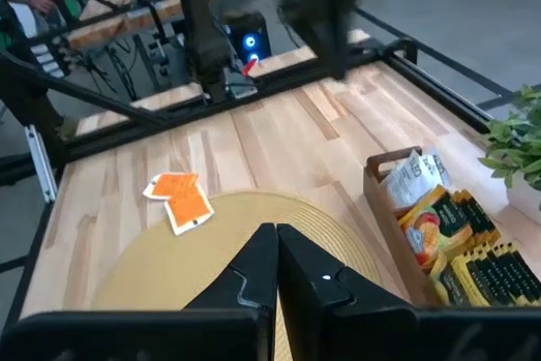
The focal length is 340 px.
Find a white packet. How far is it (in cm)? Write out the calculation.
Position in the image: (411, 180)
Edge pixels: (389, 200), (426, 167)
Size in pixels = √((426 - 389)² + (200 - 167)²) = 50 px
Physical size ≈ 5.9 cm
Depth = focal length · physical size / size in pixels = 340 · 5.9 / 50 = 40.1 cm
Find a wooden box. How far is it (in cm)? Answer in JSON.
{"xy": [415, 279], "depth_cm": 34.8}
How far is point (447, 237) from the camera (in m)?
0.332
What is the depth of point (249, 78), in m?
0.750
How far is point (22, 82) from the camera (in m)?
0.606
